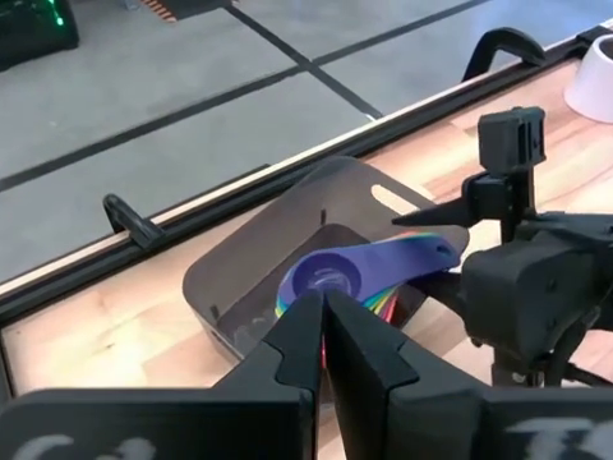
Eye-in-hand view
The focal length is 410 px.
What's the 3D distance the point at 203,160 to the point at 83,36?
Around 139.1 cm.
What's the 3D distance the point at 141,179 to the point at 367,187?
Around 128.8 cm.
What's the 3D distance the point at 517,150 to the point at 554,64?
Around 55.4 cm.
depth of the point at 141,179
Around 150.9 cm.
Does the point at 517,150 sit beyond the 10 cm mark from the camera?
Yes.
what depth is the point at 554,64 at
Around 67.9 cm.
